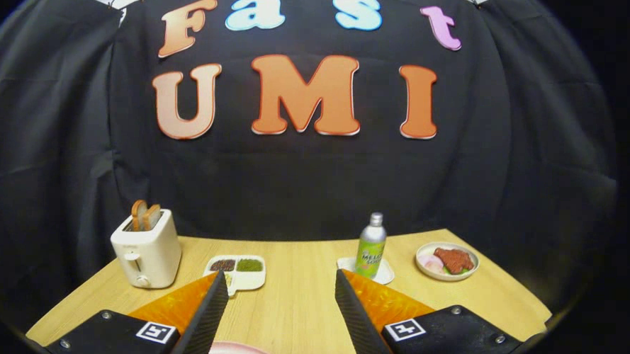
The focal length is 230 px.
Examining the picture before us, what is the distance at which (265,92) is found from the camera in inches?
28.08

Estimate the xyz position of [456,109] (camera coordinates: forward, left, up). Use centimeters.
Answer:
(74.4, -55.7, 29.5)

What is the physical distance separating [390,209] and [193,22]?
3.744 feet

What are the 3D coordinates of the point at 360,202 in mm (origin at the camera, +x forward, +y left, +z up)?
(823, -165, -103)

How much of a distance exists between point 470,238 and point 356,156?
741 millimetres

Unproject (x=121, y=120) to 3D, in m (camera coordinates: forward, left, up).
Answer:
(0.707, 0.811, 0.290)

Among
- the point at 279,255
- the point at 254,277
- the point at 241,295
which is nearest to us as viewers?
the point at 241,295

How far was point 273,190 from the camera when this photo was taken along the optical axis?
805mm

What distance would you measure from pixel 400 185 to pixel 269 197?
0.476m

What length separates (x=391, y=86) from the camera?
2.359 feet

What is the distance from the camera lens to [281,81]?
0.705m

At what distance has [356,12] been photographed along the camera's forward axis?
643 mm

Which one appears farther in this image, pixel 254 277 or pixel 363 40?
pixel 363 40

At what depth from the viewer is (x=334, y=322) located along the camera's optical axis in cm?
37.5

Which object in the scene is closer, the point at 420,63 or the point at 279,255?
the point at 279,255

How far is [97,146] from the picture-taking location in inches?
25.28

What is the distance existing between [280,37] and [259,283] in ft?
2.832

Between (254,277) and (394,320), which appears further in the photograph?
(254,277)

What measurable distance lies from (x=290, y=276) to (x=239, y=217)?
0.387 metres

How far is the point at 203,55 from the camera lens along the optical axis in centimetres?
66.6

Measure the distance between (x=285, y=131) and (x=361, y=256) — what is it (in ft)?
1.650

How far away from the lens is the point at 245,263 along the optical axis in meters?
0.563

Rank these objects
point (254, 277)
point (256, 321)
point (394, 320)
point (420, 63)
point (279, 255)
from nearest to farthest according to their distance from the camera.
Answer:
point (394, 320), point (256, 321), point (254, 277), point (279, 255), point (420, 63)
